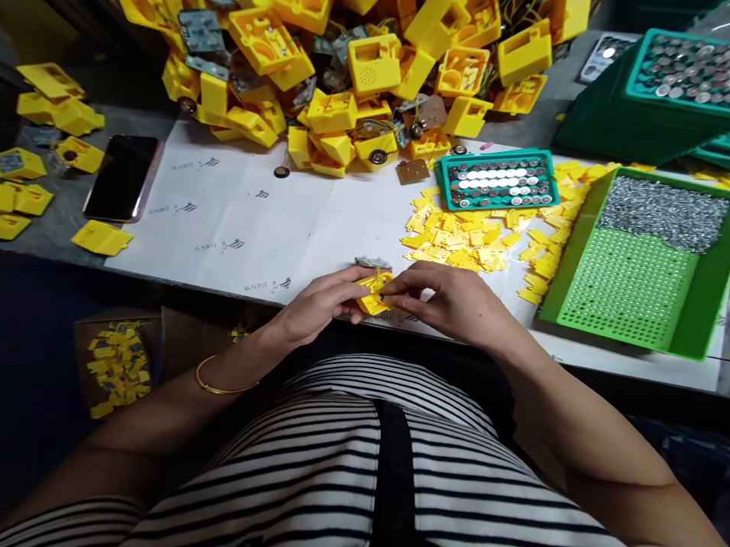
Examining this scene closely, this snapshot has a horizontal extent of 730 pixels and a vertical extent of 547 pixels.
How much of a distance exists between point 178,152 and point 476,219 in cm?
41.7

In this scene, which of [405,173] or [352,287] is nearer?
[352,287]

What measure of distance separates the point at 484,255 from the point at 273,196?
0.29 metres

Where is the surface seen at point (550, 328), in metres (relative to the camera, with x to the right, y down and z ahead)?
(0.214, 0.083, 0.281)

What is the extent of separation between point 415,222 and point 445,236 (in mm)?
44

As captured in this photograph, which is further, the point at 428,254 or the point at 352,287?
the point at 428,254

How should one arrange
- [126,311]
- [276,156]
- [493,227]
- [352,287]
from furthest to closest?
[126,311], [276,156], [493,227], [352,287]

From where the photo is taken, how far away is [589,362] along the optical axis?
280 mm

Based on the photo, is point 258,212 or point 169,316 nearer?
point 258,212

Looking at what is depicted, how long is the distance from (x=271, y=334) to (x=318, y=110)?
297 mm

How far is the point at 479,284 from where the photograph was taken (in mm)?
193

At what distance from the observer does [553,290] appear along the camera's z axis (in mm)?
274

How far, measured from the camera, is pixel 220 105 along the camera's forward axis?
0.877 feet

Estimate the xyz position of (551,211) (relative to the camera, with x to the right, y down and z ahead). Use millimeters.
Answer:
(226, -100, 296)

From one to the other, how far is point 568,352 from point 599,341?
0.04 meters

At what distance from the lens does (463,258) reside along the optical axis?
0.971 ft

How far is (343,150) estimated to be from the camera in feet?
0.90

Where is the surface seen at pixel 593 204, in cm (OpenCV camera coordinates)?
(26.4, -10.6, 28.3)

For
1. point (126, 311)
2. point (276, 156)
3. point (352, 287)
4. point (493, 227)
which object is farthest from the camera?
point (126, 311)

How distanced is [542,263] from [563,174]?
5.89 inches

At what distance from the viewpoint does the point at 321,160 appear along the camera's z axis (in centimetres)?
31.1

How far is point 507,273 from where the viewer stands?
29.4 cm

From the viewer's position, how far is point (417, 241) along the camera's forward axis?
0.989ft
